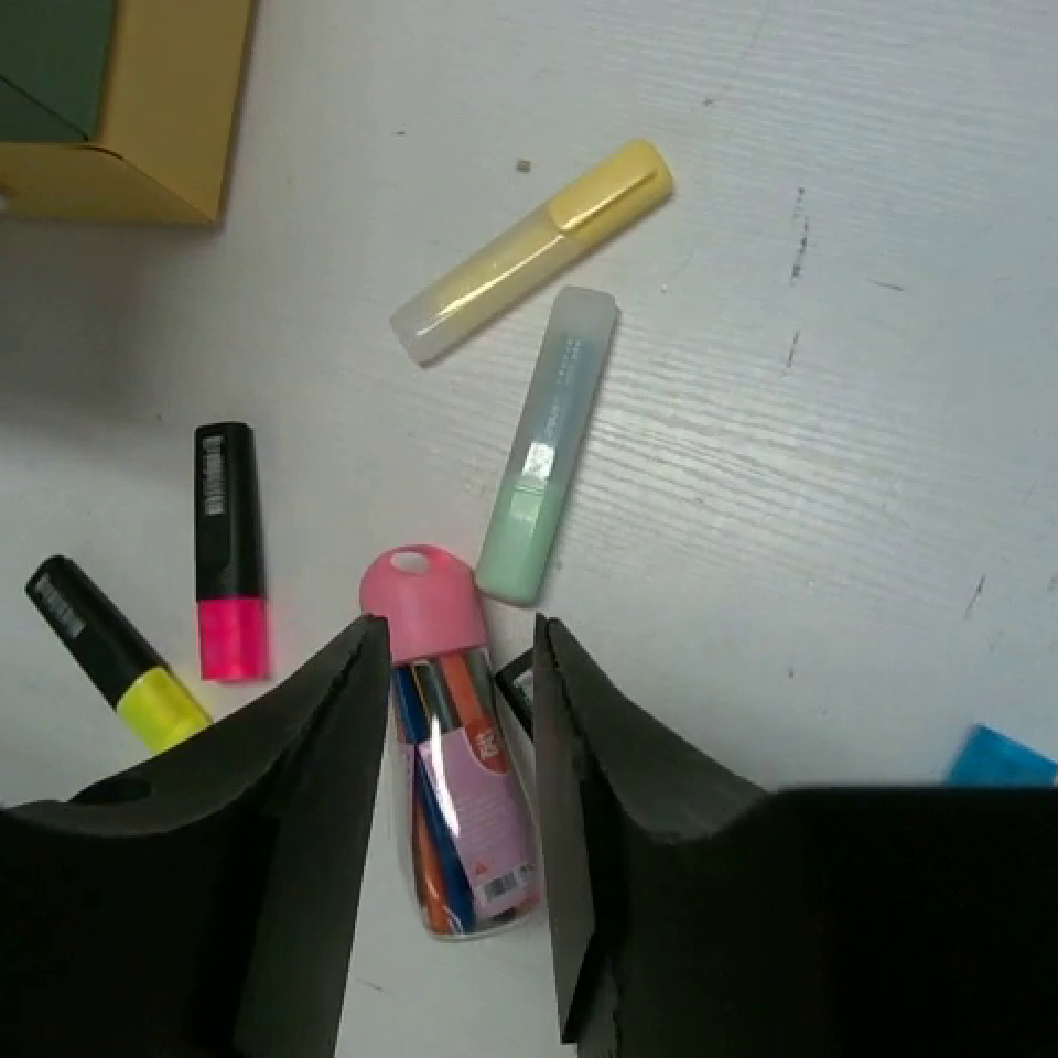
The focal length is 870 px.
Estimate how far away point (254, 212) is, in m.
0.368
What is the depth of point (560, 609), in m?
0.324
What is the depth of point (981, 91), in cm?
29.5
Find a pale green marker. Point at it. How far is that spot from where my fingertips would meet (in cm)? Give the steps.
Where the fingertips would meet: at (459, 638), depth ≈ 14.9 cm
Pale green marker: at (576, 342), depth ≈ 31.4 cm
Forward = object depth - fingertip depth = 31.4 - 14.9 = 16.5 cm
Right of the fingertips ≈ 3.5 cm
Down from the fingertips ≈ -8.9 cm
Total distance = √(forward² + right² + down²) = √(16.5² + 3.5² + (-8.9)²) = 19.1 cm
